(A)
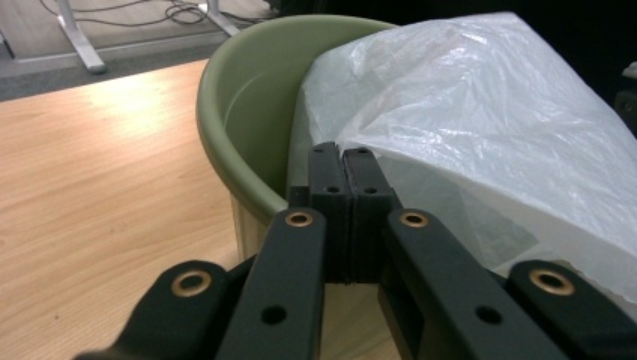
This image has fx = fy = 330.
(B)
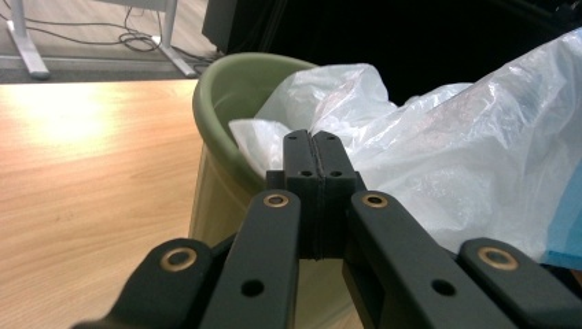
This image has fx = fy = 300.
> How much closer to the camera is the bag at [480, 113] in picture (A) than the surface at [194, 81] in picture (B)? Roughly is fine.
44 centimetres
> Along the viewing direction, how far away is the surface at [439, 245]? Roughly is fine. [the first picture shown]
7 centimetres
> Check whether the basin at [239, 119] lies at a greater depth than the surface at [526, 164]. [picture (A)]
yes
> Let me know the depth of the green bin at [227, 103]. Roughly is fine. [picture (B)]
24 centimetres
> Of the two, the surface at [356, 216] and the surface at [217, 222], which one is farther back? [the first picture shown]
the surface at [217, 222]
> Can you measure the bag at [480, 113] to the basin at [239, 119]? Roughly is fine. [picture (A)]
14 centimetres
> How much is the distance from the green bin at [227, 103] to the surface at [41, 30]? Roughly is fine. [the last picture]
200 centimetres
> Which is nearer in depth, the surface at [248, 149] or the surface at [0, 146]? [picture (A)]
the surface at [248, 149]
